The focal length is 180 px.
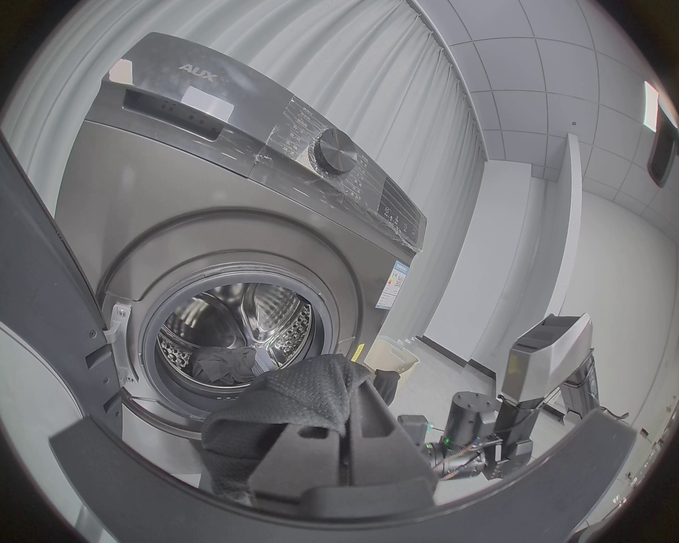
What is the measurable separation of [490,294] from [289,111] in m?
2.555

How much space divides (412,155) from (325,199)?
1.182m

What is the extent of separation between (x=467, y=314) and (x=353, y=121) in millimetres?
2325

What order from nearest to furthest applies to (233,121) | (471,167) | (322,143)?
(233,121) → (322,143) → (471,167)

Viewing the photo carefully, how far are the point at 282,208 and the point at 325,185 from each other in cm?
6.2

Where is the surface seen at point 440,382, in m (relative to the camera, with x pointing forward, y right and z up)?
(1.347, 0.892, -0.987)

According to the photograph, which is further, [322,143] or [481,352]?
[481,352]

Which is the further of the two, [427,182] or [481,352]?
[481,352]

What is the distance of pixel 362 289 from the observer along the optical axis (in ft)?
1.125

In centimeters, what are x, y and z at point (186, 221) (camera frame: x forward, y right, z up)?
(15.4, -15.9, 5.2)

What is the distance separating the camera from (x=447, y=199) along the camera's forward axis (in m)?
1.509

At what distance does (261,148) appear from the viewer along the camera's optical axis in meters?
0.163

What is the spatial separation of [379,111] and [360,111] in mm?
158

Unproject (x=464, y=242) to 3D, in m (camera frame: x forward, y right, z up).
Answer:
(2.123, 1.644, 0.378)

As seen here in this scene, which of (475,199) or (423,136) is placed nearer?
(423,136)

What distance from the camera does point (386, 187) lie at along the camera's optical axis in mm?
293

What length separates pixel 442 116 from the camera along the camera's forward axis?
1122mm

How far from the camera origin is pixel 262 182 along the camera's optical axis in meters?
0.181

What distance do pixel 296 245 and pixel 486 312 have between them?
2482 millimetres

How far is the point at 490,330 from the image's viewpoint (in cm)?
181.5

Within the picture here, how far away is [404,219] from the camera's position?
1.117 feet

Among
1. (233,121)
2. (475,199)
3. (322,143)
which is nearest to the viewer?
(233,121)

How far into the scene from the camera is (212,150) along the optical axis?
0.458 ft
